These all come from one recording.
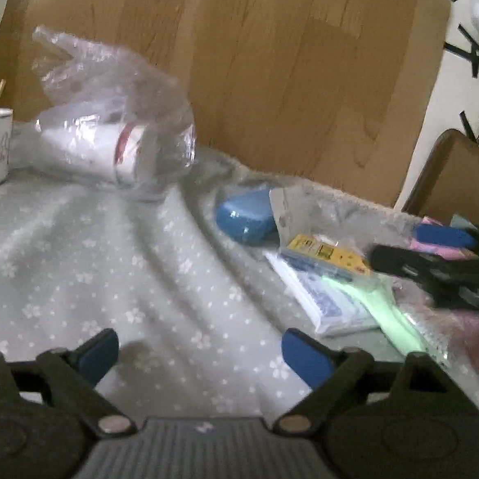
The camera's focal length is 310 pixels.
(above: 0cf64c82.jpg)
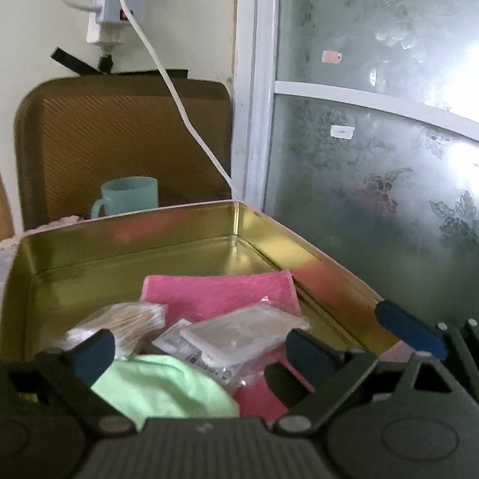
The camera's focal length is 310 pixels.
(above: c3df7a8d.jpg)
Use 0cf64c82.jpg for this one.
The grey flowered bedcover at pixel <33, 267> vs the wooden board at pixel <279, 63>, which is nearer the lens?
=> Between the wooden board at pixel <279, 63> and the grey flowered bedcover at pixel <33, 267>, the nearer to the camera turns out to be the grey flowered bedcover.
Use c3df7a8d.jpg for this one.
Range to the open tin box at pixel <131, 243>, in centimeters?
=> In camera coordinates, the open tin box at pixel <131, 243> has a depth of 38.7 cm.
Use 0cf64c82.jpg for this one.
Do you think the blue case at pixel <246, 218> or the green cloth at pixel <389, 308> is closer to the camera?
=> Checking the blue case at pixel <246, 218> against the green cloth at pixel <389, 308>, the one with less depth is the green cloth.
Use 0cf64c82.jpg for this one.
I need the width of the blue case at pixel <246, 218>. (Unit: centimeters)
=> The real width of the blue case at pixel <246, 218> is roughly 5.5 cm.
